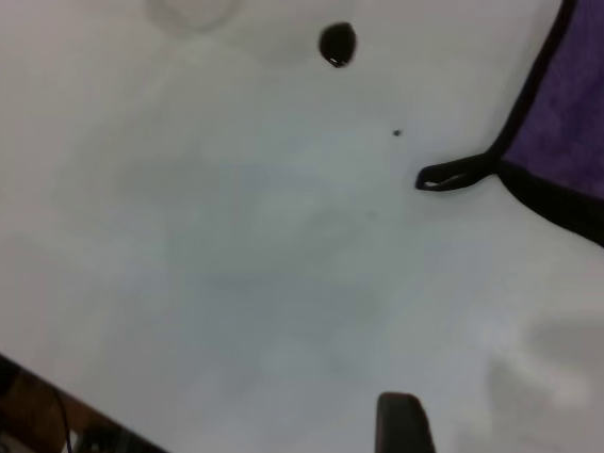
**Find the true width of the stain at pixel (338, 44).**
2.6 cm

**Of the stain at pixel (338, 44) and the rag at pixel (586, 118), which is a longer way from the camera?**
the stain

